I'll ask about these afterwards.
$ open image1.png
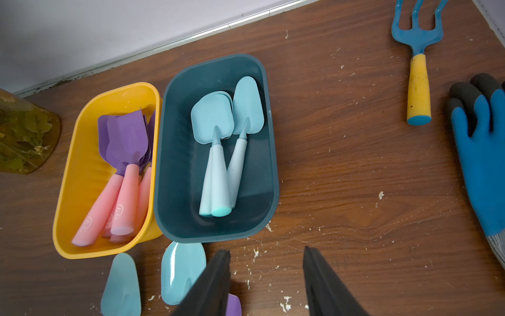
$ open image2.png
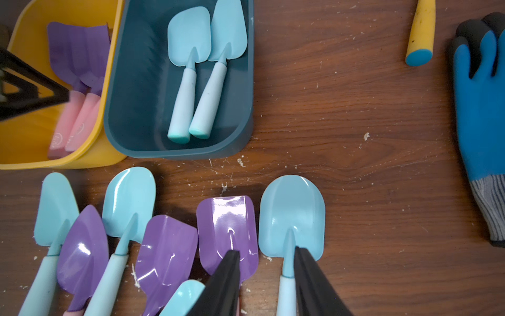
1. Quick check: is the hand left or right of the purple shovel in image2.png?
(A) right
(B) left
(A) right
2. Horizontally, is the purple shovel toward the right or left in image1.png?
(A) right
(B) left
(B) left
